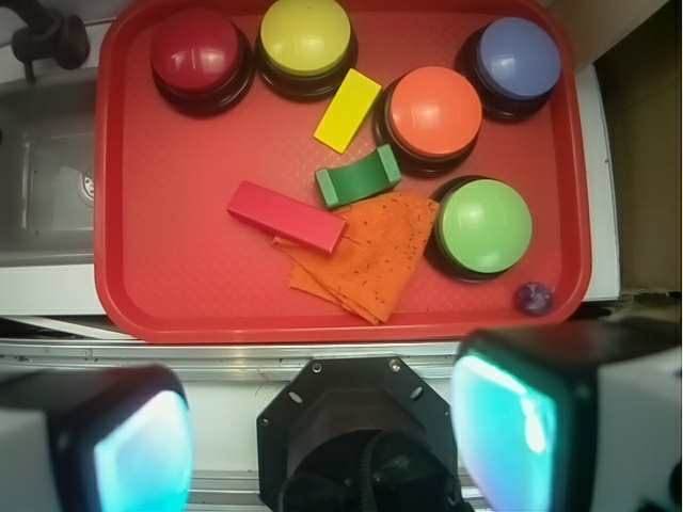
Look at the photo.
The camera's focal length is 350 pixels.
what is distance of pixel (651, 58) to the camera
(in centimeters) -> ~26.2 cm.
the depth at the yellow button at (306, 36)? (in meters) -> ~0.256 m.
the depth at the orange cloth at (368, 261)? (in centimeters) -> ~27.0 cm.
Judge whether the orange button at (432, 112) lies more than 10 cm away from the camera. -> Yes.
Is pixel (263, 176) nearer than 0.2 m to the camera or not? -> No.
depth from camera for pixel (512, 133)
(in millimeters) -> ~292 mm.
